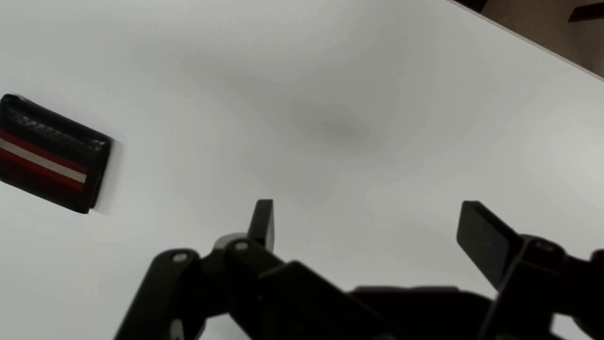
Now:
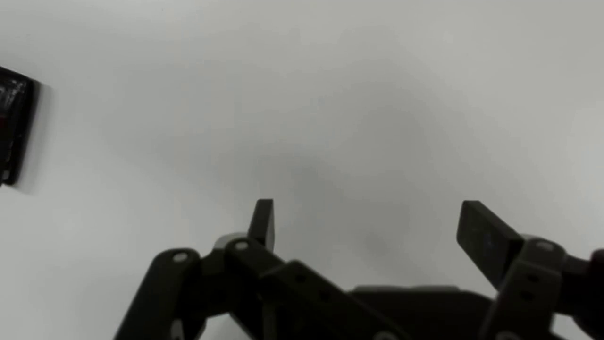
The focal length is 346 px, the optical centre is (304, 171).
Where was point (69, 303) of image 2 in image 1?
[135, 286]
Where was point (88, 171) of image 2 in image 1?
[150, 202]
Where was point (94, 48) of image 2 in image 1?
[156, 118]
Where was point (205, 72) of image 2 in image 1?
[241, 143]
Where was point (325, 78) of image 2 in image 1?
[328, 155]
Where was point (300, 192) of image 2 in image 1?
[305, 227]
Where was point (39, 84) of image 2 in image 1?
[113, 140]
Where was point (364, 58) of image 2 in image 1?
[357, 144]
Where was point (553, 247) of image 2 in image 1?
on the gripper
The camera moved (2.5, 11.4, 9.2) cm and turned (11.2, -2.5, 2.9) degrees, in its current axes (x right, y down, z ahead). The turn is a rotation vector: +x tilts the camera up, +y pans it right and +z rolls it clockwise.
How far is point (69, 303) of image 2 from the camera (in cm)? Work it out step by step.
Match in image 1: (135, 286)
Lens distortion: small
With the camera's turn undone = (135, 286) rotated by (-11.2, 2.5, -2.9) degrees = (147, 373)
Parallax in x = 147 - 69 = 78 px
Pixels from centre = 147 - 304 = -157 px
Depth = (focal length * move right - pixels from centre * move ahead) / parallax = (346 * 2.5 - (-157) * 9.2) / 78 = (865 - (-1444.4)) / 78 = 2309.4 / 78 = 29.6 cm
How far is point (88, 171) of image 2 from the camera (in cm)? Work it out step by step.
Match in image 1: (150, 202)
Lens distortion: small
With the camera's turn undone = (150, 202) rotated by (-11.2, 2.5, -2.9) degrees = (166, 279)
Parallax in y = 279 - 171 = 108 px
Pixels from centre = 279 - 171 = 108 px
Depth = (focal length * move down - pixels from centre * move ahead) / parallax = (346 * 11.4 - 108 * 9.2) / 108 = (3944.4 - 993.6) / 108 = 2950.8 / 108 = 27.3 cm
